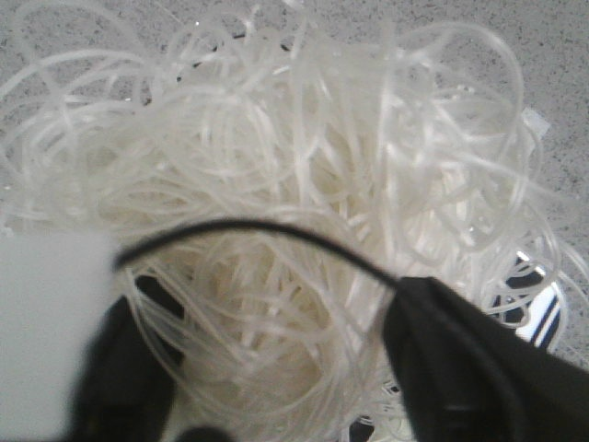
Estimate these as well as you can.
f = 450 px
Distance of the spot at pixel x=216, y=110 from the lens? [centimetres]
12.5 centimetres
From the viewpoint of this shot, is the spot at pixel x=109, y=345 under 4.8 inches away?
Yes
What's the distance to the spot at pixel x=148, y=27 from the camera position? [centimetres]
24.5 centimetres
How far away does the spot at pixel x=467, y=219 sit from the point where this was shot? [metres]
0.140 metres
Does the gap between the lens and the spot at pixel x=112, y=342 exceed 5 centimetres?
Yes
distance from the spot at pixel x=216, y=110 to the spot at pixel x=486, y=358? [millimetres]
89 millimetres
